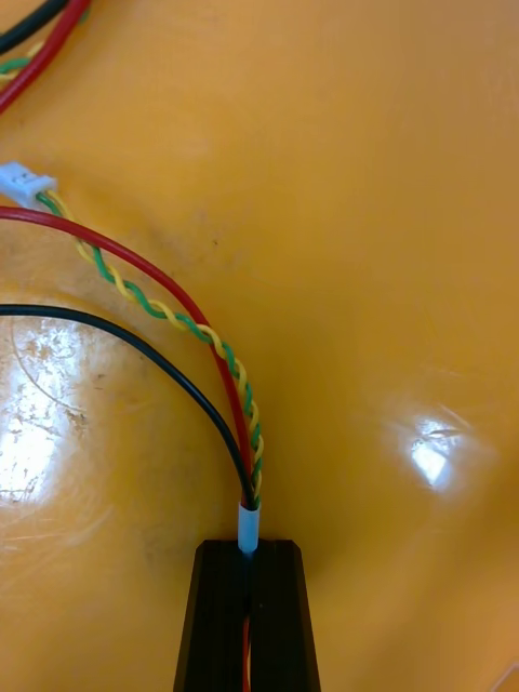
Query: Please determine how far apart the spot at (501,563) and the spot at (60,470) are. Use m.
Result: Close to 0.107 m.
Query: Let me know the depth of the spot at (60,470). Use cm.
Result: Its depth is about 9.0 cm.
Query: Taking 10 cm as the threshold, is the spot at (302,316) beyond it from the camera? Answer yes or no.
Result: no
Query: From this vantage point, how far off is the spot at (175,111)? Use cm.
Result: Maybe 6.8 cm.
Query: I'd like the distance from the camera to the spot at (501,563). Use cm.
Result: It's about 10.4 cm away.
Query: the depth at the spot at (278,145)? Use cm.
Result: About 7.0 cm from the camera.
